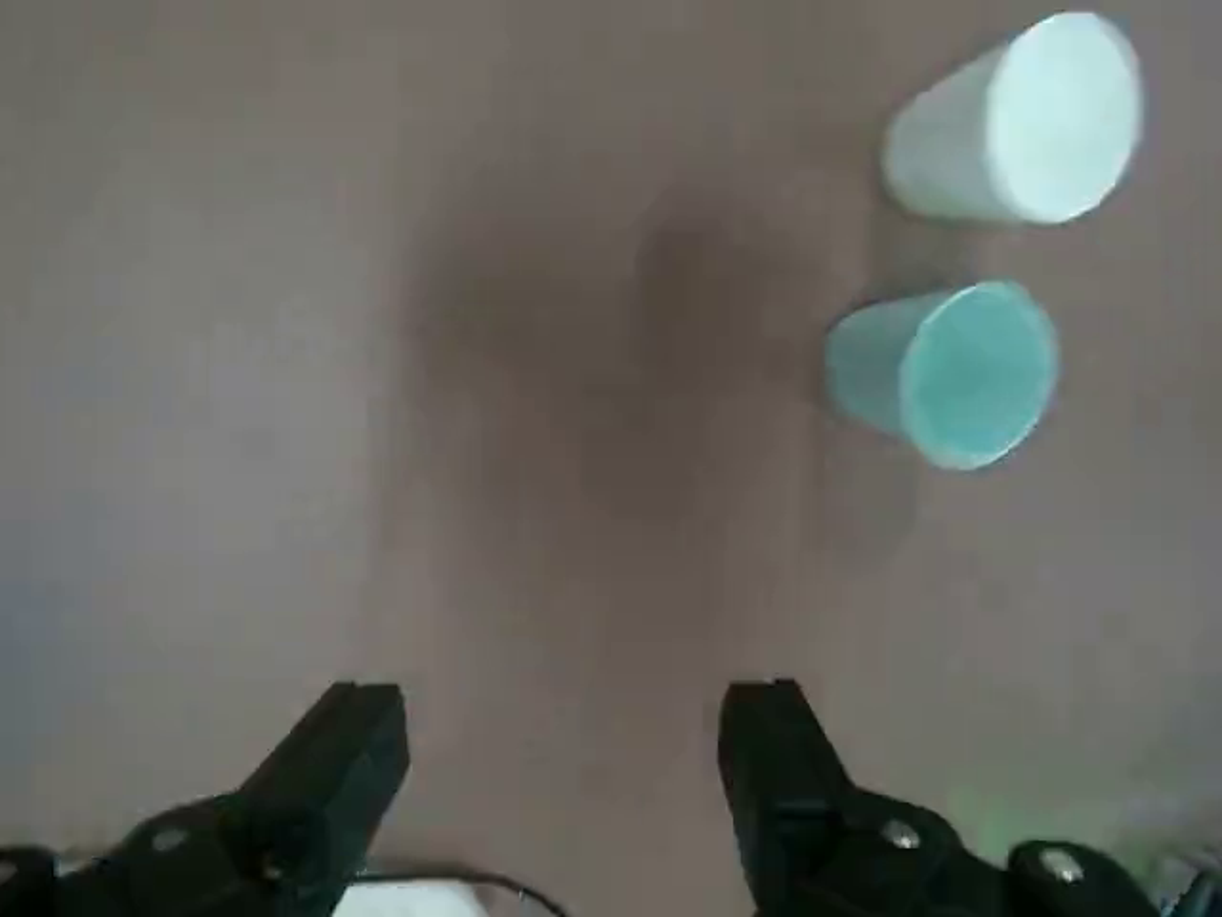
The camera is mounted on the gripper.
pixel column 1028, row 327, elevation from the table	7.9 cm
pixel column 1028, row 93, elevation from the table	8.4 cm
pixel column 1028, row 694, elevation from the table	0.0 cm
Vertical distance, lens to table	33.6 cm
